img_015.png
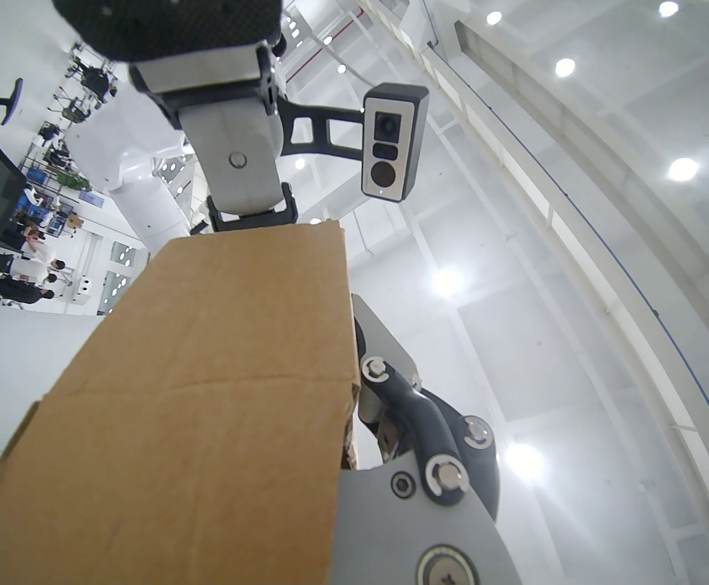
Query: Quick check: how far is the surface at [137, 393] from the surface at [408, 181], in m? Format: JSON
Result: {"answer_m": 0.18}
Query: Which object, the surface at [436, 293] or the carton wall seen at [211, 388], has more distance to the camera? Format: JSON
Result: {"answer": "surface at [436, 293]"}
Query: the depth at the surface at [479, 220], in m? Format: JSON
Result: {"answer_m": 5.34}
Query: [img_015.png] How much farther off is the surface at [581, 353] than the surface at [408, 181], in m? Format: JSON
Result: {"answer_m": 4.16}
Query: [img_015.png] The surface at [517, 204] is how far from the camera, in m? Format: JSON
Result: {"answer_m": 5.05}
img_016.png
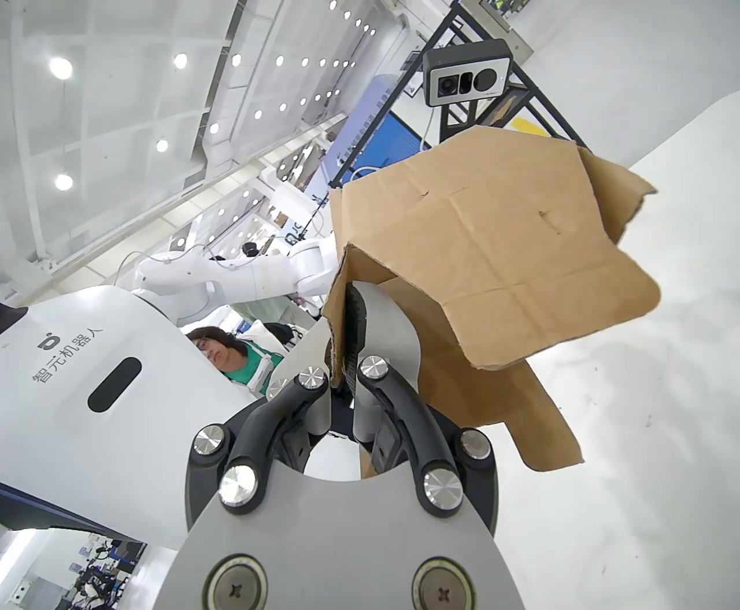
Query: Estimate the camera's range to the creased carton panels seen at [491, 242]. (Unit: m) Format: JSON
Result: {"answer_m": 0.10}
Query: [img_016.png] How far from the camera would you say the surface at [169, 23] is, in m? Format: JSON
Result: {"answer_m": 2.96}
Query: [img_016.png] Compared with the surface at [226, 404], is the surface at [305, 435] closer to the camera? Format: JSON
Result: {"answer": true}
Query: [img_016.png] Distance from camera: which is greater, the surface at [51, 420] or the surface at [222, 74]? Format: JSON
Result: {"answer": "surface at [222, 74]"}
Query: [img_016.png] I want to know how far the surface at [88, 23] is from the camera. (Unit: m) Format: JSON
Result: {"answer_m": 2.31}
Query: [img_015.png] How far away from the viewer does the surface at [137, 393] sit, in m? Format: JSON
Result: {"answer_m": 0.06}
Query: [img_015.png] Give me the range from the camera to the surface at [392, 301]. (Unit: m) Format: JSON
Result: {"answer_m": 5.99}
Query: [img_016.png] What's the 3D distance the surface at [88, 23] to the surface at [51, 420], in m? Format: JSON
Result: {"answer_m": 4.12}
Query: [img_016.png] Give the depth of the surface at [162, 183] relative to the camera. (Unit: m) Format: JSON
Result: {"answer_m": 4.53}
